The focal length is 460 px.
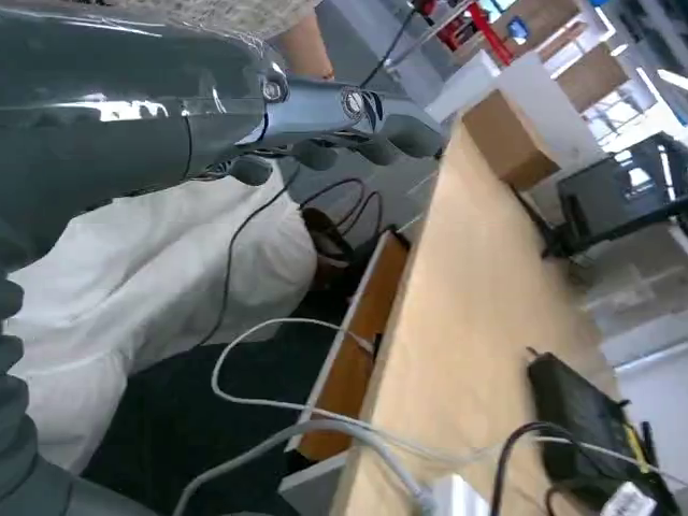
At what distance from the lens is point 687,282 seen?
98.3 centimetres

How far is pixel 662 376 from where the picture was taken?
0.901 metres

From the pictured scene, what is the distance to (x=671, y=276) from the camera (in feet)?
3.328

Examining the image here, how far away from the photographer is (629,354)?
0.970m

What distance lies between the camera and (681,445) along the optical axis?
77.4cm

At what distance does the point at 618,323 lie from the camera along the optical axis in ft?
3.375

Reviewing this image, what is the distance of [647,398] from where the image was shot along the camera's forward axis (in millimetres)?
886

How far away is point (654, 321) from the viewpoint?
954mm
